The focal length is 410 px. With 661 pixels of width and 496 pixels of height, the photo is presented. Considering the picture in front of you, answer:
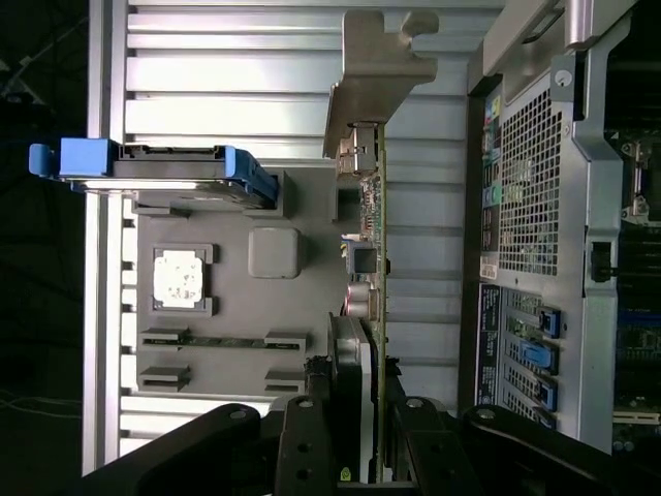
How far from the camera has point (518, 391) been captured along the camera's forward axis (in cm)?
31.2

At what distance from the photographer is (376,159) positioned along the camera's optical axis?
0.141m

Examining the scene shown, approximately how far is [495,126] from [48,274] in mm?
1367

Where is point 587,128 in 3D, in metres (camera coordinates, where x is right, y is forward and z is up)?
(0.136, 0.213, 0.066)

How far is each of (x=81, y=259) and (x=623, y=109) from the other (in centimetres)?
135.0

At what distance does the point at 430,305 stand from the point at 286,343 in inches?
5.28

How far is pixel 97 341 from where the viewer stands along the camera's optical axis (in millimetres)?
384

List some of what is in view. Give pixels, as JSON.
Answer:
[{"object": "gpu", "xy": [372, 217]}]

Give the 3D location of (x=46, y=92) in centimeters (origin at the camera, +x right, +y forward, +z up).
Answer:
(-87.5, 124.4, 49.8)

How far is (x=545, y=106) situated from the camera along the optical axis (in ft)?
0.810

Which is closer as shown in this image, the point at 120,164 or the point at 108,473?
the point at 108,473

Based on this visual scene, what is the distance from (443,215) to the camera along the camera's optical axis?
14.54 inches

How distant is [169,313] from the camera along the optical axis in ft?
1.187

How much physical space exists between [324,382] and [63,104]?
4.817 feet

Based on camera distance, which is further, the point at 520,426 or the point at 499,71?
the point at 499,71

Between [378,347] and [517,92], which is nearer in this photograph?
[378,347]

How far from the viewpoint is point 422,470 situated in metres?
0.077

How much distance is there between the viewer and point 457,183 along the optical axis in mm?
368
